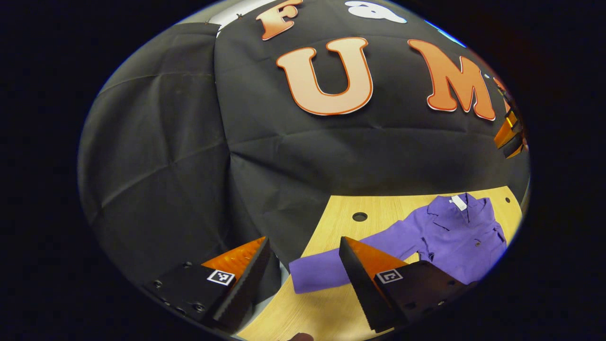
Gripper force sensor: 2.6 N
<question>Find the distance between the spot at (320, 212) and the camera.</question>
<answer>71.2cm</answer>
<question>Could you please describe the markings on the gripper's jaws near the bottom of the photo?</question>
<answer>Each jaw has a small square black-and-white marker on it.</answer>
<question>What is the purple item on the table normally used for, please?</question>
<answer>It is a garment, normally worn to clothe the body.</answer>
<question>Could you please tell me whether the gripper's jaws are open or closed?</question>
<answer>Open</answer>
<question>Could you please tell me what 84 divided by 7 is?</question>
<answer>12</answer>
<question>Along the viewing direction, how far away is the spot at (388, 209)?</question>
<answer>49.9cm</answer>
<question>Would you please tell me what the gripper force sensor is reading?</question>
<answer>The gripper force sensor is reading 2.6 N.</answer>
<question>Which of the spot at (331, 286) and the spot at (322, 185) is at the greater distance from the camera?</question>
<answer>The spot at (322, 185)</answer>
<question>Let me know the depth of the wooden table @ (341, 213).</question>
<answer>54.3cm</answer>
